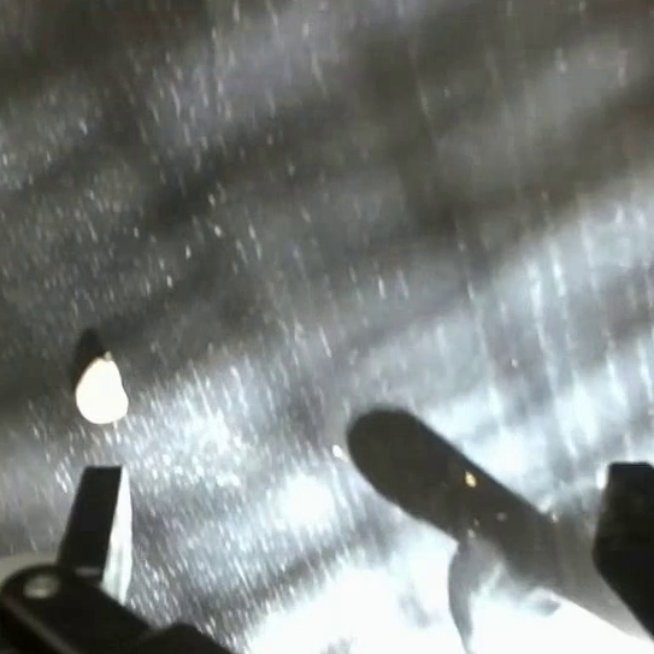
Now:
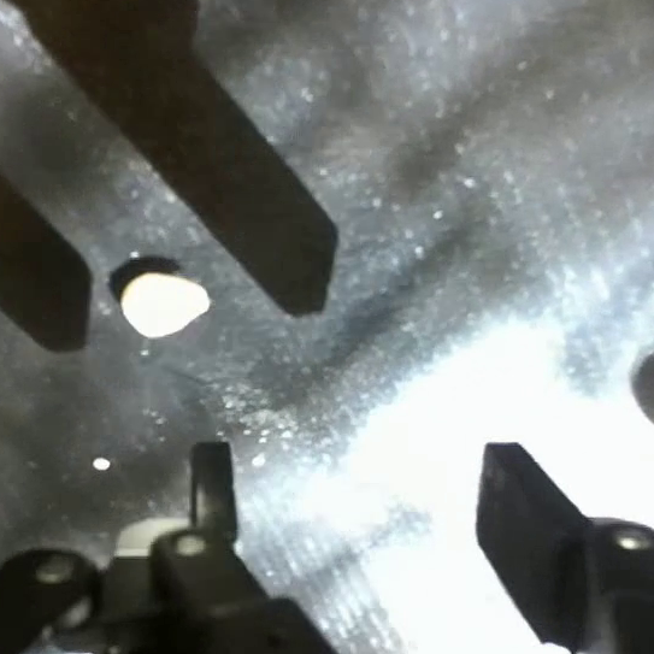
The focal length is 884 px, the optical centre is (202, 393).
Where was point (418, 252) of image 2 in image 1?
[168, 282]
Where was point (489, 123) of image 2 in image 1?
[238, 183]
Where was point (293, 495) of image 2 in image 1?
[39, 479]
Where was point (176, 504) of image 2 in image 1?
out of view
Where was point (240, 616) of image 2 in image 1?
on the gripper
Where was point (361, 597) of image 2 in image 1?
hidden
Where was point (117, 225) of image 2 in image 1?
out of view
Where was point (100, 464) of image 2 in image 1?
out of view
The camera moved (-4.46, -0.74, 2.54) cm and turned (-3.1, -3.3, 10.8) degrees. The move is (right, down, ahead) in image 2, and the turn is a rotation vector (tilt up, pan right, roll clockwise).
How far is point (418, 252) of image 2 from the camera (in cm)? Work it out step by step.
Same point in image 1: (168, 282)
Lens distortion: small
Corrected for the turn = (168, 282) rotated by (3.1, 3.3, -10.8) degrees = (194, 237)
Disparity in x = 194 - 418 = -224 px
Pixels from centre = 194 - 202 = -8 px
Depth = (focal length * move right - pixels from centre * move ahead) / disparity = (884 * (-4.46) - (-8) * 2.54) / (-224) = (-3942.64 - (-20.32)) / (-224) = -3922.32 / (-224) = 17.5 cm
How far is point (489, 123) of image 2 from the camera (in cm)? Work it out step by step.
Same point in image 1: (238, 183)
Lens distortion: small
Corrected for the turn = (238, 183) rotated by (3.1, 3.3, -10.8) degrees = (244, 123)
Disparity in x = 244 - 489 = -245 px
Pixels from centre = 244 - 202 = 42 px
Depth = (focal length * move right - pixels from centre * move ahead) / disparity = (884 * (-4.46) - 42 * 2.54) / (-245) = (-3942.64 - 106.68) / (-245) = -4049.32 / (-245) = 16.5 cm
